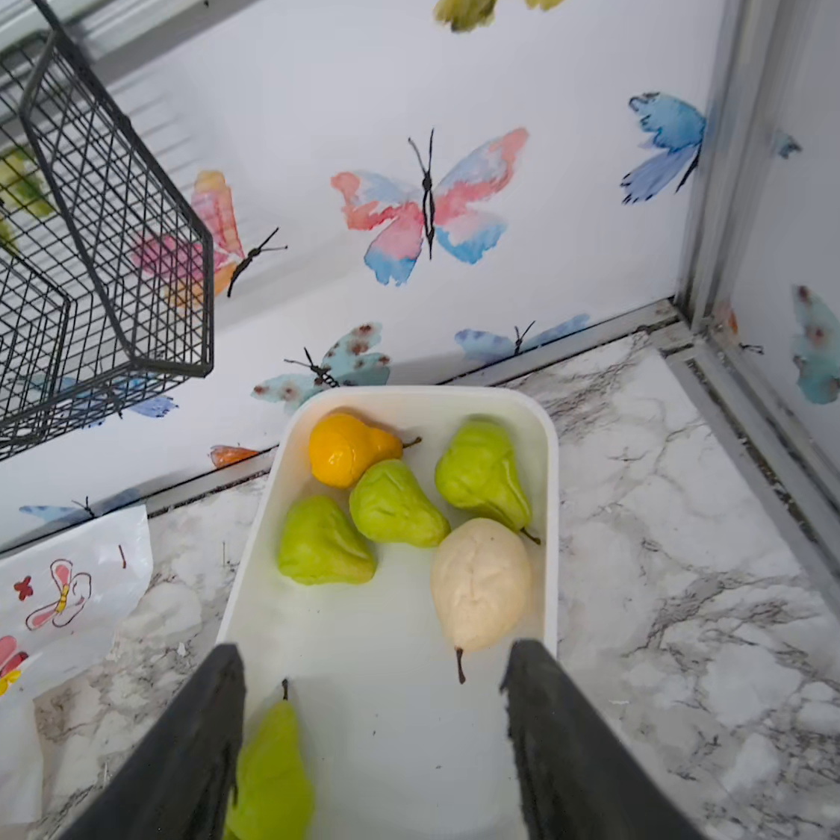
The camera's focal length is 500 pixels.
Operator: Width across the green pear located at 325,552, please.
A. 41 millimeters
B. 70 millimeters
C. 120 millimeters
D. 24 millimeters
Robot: B
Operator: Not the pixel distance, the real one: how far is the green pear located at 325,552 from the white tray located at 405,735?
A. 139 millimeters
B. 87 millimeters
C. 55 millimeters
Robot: A
